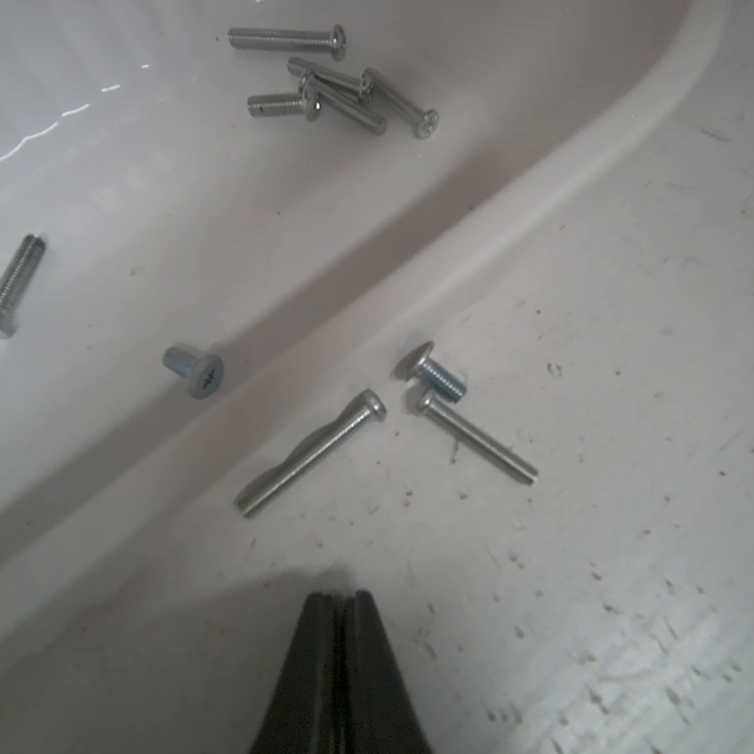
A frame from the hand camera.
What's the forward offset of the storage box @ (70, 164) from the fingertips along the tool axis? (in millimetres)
97
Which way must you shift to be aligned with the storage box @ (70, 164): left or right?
left
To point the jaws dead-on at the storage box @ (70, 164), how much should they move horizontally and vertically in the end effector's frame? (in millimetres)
left: 93, up: 81
